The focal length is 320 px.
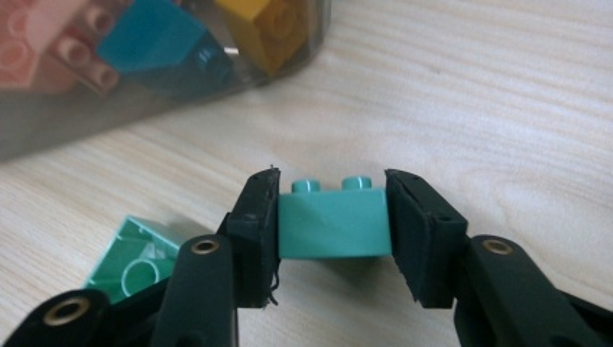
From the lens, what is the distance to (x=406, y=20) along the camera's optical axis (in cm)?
14.2

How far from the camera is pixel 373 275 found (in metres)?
0.115

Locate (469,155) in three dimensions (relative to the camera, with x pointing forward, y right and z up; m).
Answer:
(0.122, 0.064, 0.007)

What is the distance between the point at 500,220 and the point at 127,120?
16.2 centimetres

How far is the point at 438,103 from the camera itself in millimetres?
129

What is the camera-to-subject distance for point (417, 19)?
141 mm

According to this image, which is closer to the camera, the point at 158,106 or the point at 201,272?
the point at 201,272

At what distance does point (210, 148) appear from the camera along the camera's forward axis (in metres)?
0.136

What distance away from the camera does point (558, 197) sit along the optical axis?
11.4 cm

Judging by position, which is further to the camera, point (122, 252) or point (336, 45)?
point (336, 45)

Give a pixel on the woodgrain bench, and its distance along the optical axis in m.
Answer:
(506, 93), 0.127 m

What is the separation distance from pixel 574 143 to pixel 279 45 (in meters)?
0.119

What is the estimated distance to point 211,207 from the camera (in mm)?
129

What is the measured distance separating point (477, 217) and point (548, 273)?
29 millimetres

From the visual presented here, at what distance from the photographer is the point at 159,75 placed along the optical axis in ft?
0.399

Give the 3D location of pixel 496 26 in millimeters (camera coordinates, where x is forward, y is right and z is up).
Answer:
(135, 83, 64)

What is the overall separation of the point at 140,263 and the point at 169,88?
0.071 metres

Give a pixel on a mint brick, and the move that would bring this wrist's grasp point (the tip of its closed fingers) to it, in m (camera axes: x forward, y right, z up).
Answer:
(136, 263), offset (-0.011, -0.064, -0.023)

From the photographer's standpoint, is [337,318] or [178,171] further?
[178,171]
